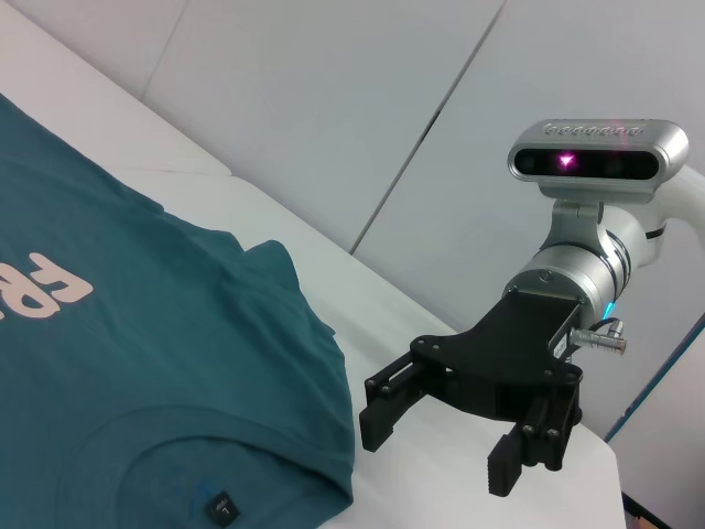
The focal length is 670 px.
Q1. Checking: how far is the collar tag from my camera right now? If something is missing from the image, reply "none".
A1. 32.9 cm

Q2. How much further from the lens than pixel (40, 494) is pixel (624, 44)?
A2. 47.2 cm

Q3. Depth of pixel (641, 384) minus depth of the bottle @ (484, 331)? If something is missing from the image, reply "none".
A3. none

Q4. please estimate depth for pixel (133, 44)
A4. 94.2 cm

